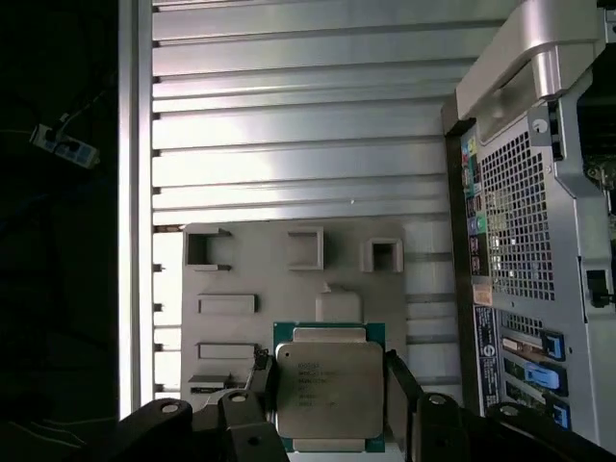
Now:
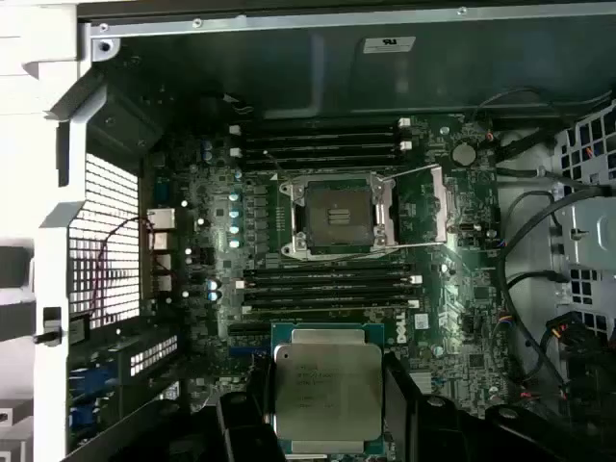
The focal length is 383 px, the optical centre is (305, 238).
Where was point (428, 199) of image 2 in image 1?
out of view
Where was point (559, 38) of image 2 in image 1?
out of view
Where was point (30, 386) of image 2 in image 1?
hidden
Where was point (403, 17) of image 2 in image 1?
out of view
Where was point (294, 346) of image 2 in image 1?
moved
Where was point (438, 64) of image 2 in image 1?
out of view
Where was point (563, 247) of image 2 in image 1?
out of view
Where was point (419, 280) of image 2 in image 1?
out of view
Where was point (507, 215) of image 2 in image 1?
out of view
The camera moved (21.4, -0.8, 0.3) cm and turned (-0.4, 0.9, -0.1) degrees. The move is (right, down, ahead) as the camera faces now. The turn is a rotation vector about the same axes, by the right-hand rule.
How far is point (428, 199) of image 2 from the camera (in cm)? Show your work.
Same point in image 1: out of view, so can't triangulate
Depth ≈ 35.0 cm
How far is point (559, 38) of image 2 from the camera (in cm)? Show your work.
Same point in image 1: out of view, so can't triangulate
Depth ≈ 23.9 cm
